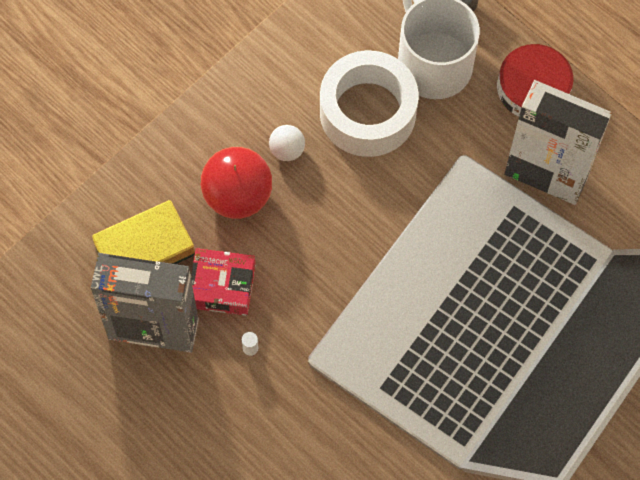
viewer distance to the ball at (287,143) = 198 centimeters
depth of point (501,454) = 183 centimeters
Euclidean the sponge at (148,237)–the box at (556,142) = 46 centimeters
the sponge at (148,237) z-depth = 195 centimeters
